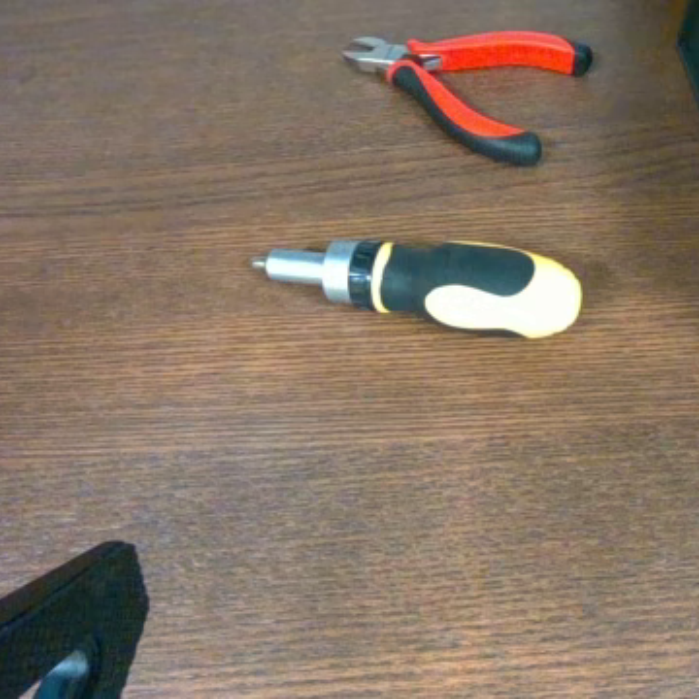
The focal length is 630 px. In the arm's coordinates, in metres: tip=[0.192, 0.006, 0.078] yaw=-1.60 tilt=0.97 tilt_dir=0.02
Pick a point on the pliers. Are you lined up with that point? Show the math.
Pliers: at (534, 49)
Going straight down, the gripper lands at: (463, 634)
Error right in the picture: about 0.033 m
Error up in the picture: about 0.236 m
Picture right, in the arm's axes = (cos(yaw), sin(yaw)) = (cos(-1.60), sin(-1.60)) = (-0.029, -1.000)
Picture up, in the arm's axes = (-sin(yaw), cos(yaw)) = (1.000, -0.029)
Move = error right * picture right + error up * picture up = 0.033 * (-0.029, -1.000) + 0.236 * (1.000, -0.029) = (0.235, -0.040) m
Goal = tip + move = (0.192, 0.006) + (0.235, -0.040) = (0.427, -0.034) m
Length of the move = sqrt(0.235^2 + (-0.040)^2) = 0.238 m
Lined up (within 0.02 m)? 0.238 >= 0.02, so no
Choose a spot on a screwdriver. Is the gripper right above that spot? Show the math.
Screwdriver: at (484, 288)
Going straight down, the gripper lands at: (463, 634)
Error right in the picture: about 0.008 m
Error up in the picture: about 0.096 m
Picture right, in the arm's axes = (cos(yaw), sin(yaw)) = (cos(-1.60), sin(-1.60)) = (-0.029, -1.000)
Picture up, in the arm's axes = (-sin(yaw), cos(yaw)) = (1.000, -0.029)
Move = error right * picture right + error up * picture up = 0.008 * (-0.029, -1.000) + 0.096 * (1.000, -0.029) = (0.096, -0.011) m
Goal = tip + move = (0.192, 0.006) + (0.096, -0.011) = (0.288, -0.005) m
Length of the move = sqrt(0.096^2 + (-0.011)^2) = 0.097 m
Lined up (within 0.02 m)? 0.097 >= 0.02, so no
